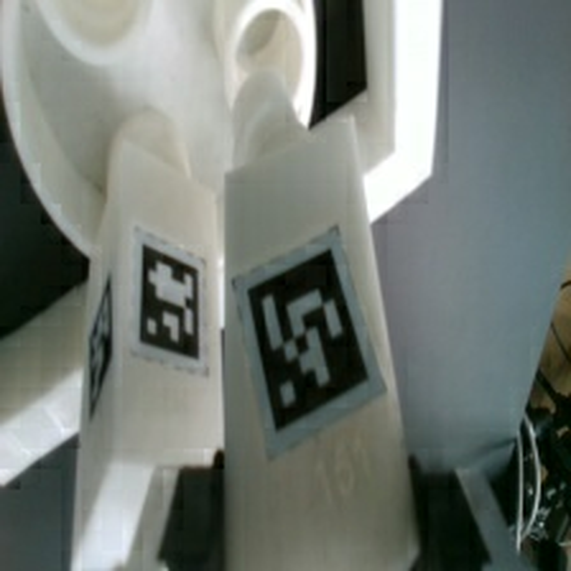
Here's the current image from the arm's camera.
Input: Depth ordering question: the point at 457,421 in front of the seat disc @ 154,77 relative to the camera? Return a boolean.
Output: False
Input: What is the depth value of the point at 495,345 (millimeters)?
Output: It's about 360mm away.
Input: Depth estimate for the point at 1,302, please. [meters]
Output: That's 0.184m.
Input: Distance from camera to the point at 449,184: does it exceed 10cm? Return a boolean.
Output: True
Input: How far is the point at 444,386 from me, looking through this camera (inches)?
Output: It's 14.2in away.
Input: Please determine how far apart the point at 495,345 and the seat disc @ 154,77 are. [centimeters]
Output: Just about 32.2cm.
